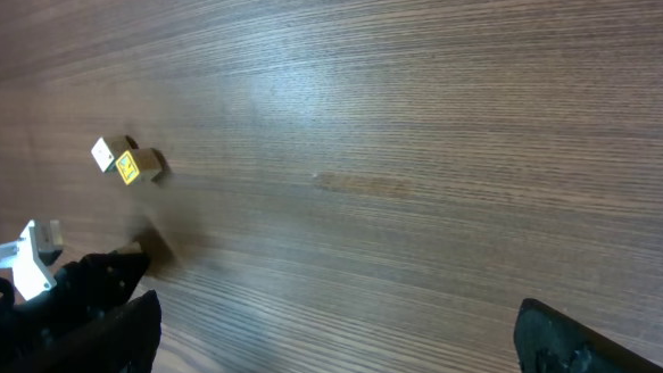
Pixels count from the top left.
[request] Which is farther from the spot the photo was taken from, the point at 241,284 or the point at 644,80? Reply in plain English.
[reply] The point at 241,284.
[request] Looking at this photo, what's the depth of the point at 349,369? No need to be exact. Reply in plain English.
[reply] Somewhere near 0.36m.
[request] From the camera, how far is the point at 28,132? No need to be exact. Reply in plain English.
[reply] Roughly 0.53m.
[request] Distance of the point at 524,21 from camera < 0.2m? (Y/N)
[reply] N
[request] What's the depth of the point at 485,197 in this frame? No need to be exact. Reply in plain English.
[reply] It's about 0.27m away.
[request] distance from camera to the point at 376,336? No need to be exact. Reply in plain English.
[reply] It's roughly 0.34m from the lens.
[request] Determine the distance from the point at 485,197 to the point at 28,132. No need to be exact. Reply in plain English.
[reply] My estimate is 0.61m.
